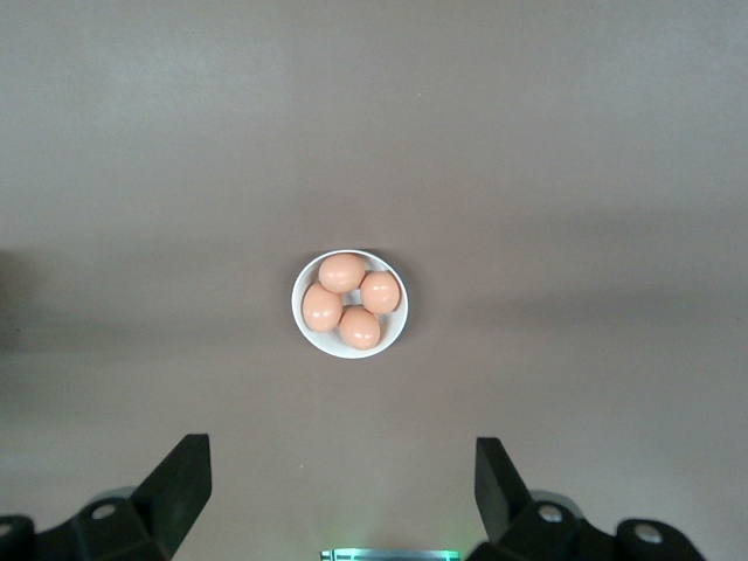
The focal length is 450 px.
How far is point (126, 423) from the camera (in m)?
0.59
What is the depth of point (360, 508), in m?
0.61
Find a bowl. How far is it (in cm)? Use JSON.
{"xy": [329, 341], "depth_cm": 48.4}
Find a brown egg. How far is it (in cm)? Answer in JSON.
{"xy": [359, 326], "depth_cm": 46.7}
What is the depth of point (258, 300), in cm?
51.8
